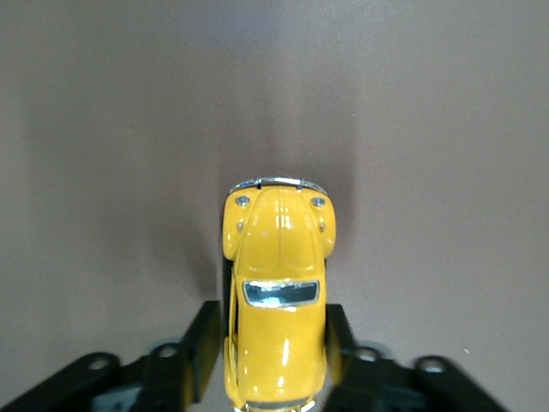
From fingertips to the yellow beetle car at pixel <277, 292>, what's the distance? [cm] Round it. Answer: Roughly 4 centimetres
